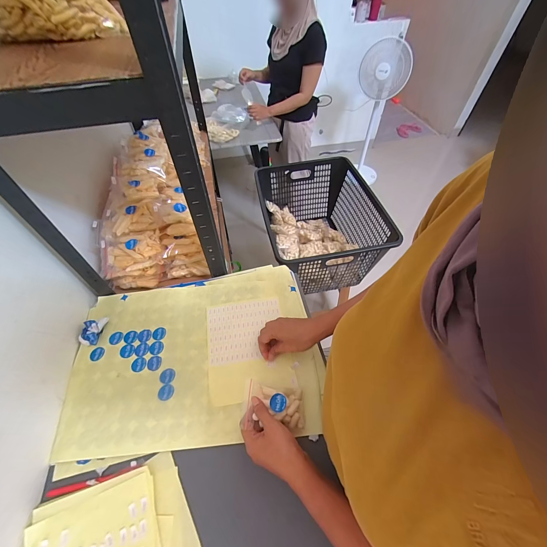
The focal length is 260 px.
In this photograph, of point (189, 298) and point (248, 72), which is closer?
point (189, 298)

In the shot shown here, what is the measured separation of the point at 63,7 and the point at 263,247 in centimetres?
152.7

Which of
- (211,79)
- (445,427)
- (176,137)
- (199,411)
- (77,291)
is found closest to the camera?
(445,427)

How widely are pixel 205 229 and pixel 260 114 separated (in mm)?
963

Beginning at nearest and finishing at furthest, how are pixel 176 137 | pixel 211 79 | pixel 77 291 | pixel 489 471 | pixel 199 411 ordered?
pixel 489 471, pixel 176 137, pixel 199 411, pixel 77 291, pixel 211 79

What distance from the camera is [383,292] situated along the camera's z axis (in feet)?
0.932

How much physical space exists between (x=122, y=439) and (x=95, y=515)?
0.300 feet

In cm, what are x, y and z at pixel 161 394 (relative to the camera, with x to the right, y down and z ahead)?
(-20.5, 21.9, 46.6)

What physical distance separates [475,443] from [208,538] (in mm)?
400

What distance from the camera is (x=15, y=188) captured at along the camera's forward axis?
38.0 centimetres

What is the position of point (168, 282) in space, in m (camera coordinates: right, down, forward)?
(-0.266, 0.023, 0.646)

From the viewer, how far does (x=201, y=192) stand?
454 mm

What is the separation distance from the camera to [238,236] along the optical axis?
1.806 meters

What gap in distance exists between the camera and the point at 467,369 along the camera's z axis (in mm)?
172

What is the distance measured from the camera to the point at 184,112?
35.4 cm

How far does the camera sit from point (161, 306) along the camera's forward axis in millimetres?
569

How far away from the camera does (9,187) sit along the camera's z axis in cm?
37.6

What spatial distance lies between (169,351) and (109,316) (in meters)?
0.172

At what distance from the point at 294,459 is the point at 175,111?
1.633 feet

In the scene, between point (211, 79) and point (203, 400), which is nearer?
point (203, 400)

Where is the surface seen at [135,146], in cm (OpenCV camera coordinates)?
(-40.5, -37.2, 74.4)

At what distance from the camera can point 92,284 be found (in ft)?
1.853

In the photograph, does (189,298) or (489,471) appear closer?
(489,471)
